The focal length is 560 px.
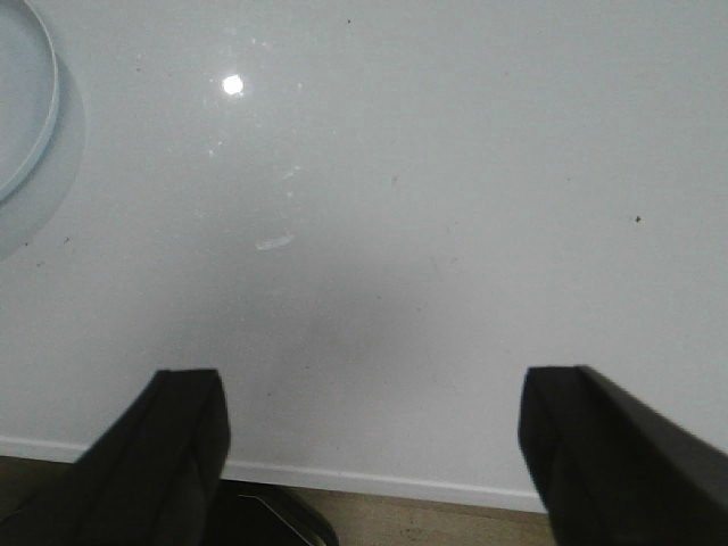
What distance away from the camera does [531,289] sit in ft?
1.095

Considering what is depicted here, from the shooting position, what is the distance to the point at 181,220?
340mm

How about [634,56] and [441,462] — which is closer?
[441,462]

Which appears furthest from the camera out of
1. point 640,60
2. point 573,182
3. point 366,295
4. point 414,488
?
point 640,60

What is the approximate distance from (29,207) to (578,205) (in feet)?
1.096

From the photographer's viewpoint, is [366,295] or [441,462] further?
[366,295]

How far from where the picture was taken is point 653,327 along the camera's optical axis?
330 mm

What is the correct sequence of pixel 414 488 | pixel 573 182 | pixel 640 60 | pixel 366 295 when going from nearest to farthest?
pixel 414 488 < pixel 366 295 < pixel 573 182 < pixel 640 60

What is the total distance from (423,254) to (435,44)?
0.145m

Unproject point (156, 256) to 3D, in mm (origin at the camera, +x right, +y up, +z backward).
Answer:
(-121, 2, -334)

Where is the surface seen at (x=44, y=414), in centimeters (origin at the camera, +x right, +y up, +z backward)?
(-17.3, -8.5, -31.0)

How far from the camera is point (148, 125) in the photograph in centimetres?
35.5

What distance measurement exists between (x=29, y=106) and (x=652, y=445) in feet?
1.290

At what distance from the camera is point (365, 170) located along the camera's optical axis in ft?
1.150

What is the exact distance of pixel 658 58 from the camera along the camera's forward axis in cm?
37.6

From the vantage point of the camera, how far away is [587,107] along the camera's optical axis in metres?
0.366

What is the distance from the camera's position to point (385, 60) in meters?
0.370

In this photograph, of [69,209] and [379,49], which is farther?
[379,49]

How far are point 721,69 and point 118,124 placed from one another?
15.55 inches

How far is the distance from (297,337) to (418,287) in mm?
77

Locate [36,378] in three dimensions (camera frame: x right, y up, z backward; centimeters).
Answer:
(-18.0, -6.6, -31.5)

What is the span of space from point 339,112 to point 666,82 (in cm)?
21.6

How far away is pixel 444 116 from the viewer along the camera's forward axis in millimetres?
361
